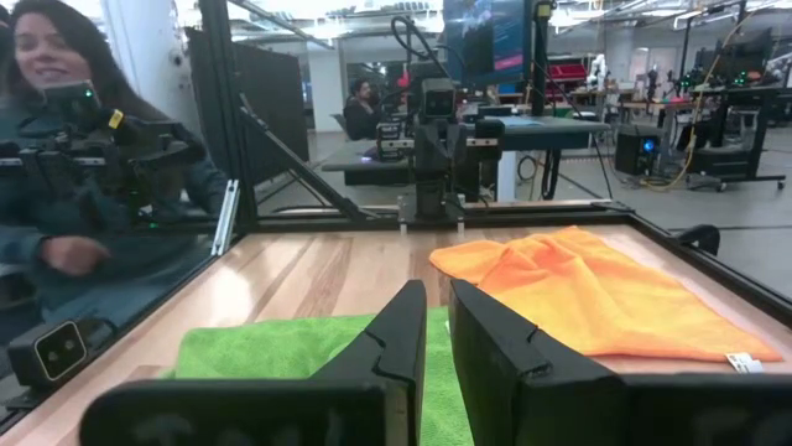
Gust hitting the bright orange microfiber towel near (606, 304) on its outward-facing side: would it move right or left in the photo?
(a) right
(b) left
b
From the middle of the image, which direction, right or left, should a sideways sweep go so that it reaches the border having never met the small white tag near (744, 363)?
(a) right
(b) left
b
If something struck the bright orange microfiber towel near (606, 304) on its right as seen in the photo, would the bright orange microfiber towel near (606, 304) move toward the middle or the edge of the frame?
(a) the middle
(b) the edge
a
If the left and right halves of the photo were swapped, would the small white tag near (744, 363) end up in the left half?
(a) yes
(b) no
a
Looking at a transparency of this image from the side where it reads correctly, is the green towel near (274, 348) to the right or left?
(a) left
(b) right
a
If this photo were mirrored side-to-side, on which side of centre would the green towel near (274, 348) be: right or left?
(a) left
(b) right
b
